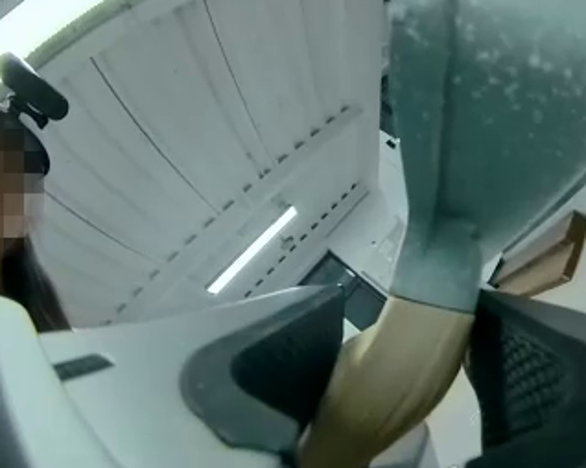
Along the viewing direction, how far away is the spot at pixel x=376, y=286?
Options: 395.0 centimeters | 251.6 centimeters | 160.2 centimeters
395.0 centimeters
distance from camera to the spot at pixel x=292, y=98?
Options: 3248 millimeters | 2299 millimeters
2299 millimeters
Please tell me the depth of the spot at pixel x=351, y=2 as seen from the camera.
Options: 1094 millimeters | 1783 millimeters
1783 millimeters
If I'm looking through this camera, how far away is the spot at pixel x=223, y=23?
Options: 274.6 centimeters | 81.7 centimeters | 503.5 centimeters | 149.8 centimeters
149.8 centimeters
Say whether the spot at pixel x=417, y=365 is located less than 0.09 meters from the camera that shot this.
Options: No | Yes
Yes
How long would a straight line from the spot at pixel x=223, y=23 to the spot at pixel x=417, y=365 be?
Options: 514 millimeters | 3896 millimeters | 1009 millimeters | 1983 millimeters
1983 millimeters
